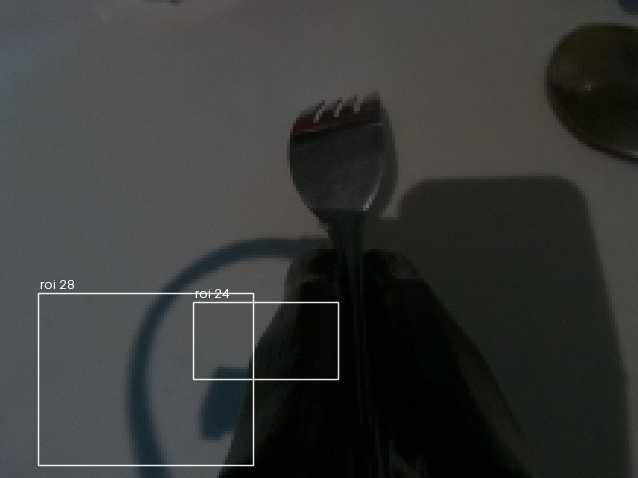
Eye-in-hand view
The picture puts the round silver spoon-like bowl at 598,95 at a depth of 12.6 centimeters.
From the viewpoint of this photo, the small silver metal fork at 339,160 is 12.2 centimeters away.
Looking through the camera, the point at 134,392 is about 11.0 centimeters away.
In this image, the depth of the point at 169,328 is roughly 11.6 centimeters.
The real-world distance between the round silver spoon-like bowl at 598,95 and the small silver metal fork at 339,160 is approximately 8.4 centimeters.
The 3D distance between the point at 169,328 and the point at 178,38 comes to 14.8 centimeters.
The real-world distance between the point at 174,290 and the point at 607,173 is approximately 13.2 centimeters.
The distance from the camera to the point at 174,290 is 12.0 centimeters.
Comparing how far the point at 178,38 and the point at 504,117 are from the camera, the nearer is the point at 504,117.
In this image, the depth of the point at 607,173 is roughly 11.8 centimeters.
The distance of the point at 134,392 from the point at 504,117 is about 13.8 centimeters.
